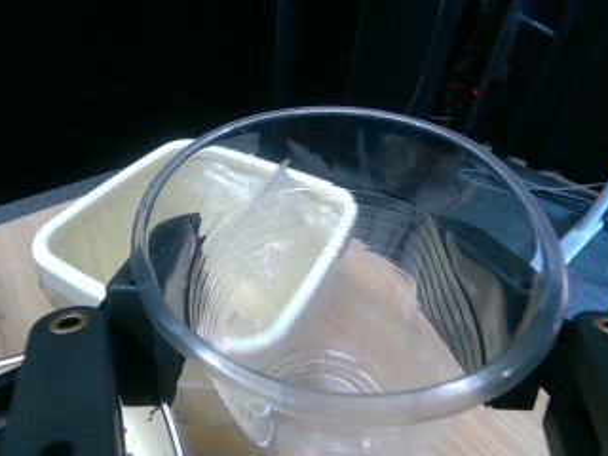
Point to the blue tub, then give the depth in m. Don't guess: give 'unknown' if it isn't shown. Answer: unknown
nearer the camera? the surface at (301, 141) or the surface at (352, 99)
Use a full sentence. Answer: Out of the surface at (301, 141) and the surface at (352, 99), closest to the camera is the surface at (301, 141).
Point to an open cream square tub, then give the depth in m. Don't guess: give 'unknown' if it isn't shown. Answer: (86, 228), 0.25 m
